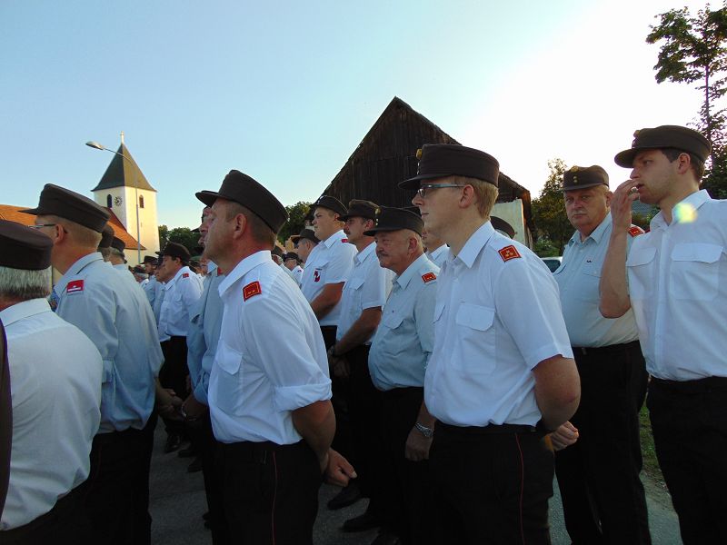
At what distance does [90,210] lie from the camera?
310 cm

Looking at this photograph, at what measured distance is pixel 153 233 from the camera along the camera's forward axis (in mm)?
67625

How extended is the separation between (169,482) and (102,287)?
314cm

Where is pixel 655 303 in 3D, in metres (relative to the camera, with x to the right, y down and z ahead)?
(1.52, 0.16, 2.46)

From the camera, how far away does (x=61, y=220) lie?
298 cm

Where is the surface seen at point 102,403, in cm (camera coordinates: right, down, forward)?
(-153, 77, 276)

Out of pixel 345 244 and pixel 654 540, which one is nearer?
pixel 654 540

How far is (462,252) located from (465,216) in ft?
0.65

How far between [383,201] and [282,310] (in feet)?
69.7

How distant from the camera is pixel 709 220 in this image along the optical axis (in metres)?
2.34

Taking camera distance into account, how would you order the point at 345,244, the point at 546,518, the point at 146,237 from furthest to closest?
the point at 146,237 → the point at 345,244 → the point at 546,518

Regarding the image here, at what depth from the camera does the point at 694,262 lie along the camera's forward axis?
230 centimetres

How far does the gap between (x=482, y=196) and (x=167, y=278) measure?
6.77 m

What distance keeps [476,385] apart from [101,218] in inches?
106

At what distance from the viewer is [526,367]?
1943 mm

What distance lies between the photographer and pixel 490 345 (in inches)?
76.5

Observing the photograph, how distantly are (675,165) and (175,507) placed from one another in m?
4.80

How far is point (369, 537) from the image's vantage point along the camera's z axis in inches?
146

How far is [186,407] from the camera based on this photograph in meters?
3.05

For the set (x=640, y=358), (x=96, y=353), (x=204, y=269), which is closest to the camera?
(x=96, y=353)

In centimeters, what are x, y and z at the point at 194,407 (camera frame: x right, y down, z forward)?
(-109, 87, 304)

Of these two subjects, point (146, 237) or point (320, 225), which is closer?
point (320, 225)
